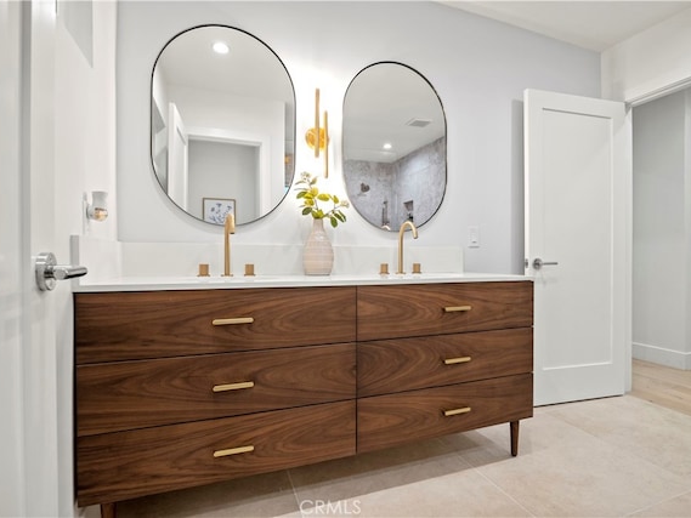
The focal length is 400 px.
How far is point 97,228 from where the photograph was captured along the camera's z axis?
4.81 feet

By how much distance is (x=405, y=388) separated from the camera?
1.54 m

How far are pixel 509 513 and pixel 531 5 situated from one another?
2639mm

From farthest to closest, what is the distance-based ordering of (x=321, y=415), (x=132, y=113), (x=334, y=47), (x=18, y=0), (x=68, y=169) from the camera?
1. (x=334, y=47)
2. (x=132, y=113)
3. (x=321, y=415)
4. (x=68, y=169)
5. (x=18, y=0)

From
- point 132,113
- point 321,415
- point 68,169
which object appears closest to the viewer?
point 68,169

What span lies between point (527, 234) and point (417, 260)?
0.73m

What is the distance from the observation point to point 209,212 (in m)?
1.88

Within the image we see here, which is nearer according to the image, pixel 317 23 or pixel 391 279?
pixel 391 279

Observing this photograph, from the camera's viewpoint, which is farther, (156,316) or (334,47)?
(334,47)

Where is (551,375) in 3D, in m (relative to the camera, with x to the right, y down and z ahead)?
(1.28, 0.72, 2.43)

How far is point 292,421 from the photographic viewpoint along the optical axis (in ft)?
4.51

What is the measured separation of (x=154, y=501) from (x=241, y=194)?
4.32 ft

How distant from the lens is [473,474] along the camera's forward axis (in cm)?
167

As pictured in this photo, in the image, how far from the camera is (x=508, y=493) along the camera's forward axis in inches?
60.4

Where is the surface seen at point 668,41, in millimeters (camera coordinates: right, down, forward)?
(1985, -1335, 2400)

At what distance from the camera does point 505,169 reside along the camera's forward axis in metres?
2.49

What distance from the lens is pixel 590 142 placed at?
2.53 meters

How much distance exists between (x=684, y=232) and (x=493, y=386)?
8.90 ft

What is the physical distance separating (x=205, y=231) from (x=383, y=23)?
1.51m

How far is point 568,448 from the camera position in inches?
73.9

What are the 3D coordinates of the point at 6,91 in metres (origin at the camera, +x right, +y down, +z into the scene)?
(-0.49, -0.24, 0.58)

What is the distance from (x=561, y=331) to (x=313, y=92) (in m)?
2.06

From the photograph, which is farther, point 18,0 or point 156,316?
point 156,316
